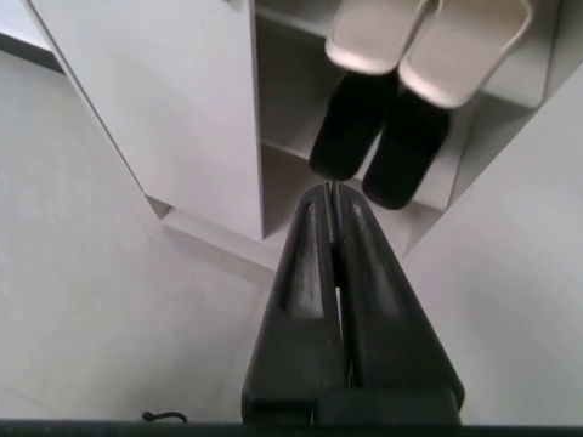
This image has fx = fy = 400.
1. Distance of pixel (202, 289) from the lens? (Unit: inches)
Its depth is about 34.1 in.
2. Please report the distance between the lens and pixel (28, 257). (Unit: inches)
Estimated at 35.7 in.
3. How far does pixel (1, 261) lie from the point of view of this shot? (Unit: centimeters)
Somewhere near 90.2 cm.
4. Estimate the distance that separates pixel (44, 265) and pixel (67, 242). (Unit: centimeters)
Just about 6.7 cm.
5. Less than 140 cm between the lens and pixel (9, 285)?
yes
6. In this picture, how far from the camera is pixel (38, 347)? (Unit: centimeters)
It's about 82.6 cm away.
